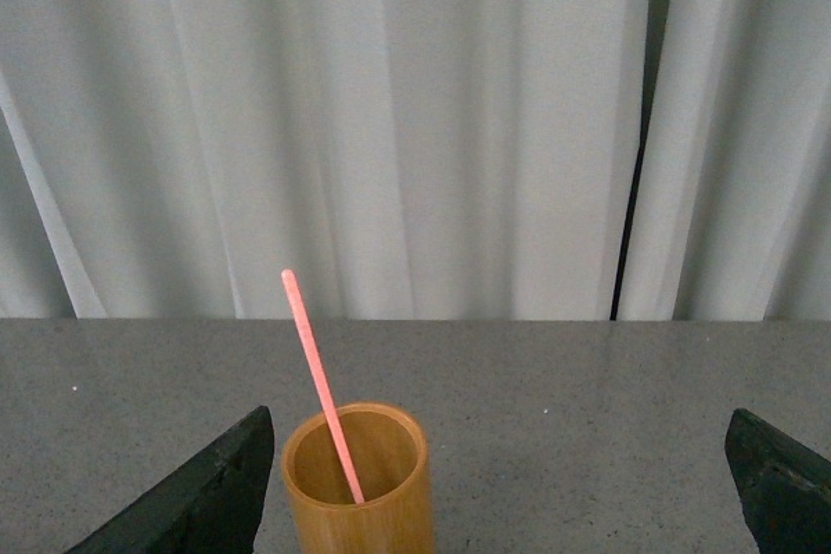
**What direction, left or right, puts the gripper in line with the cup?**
It's left for the cup.

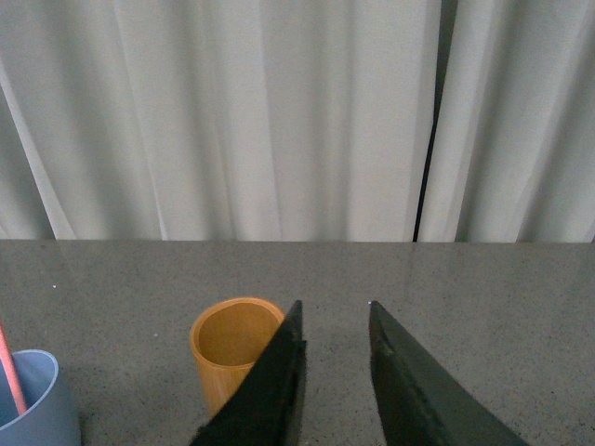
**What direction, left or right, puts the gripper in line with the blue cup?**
It's left for the blue cup.

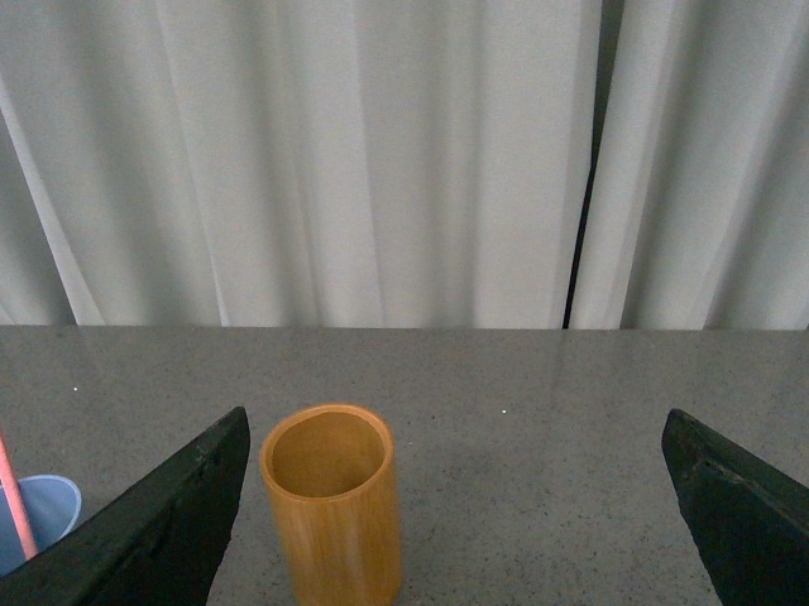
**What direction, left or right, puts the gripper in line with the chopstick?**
It's left for the chopstick.

